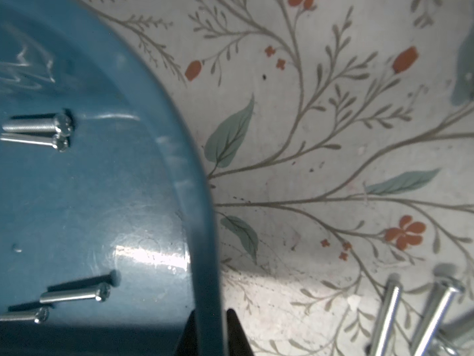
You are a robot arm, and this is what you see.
How far is the screw near (446, 287) from where the fingertips are?
[A] 0.058 meters
[B] 0.103 meters
Answer: [B] 0.103 meters
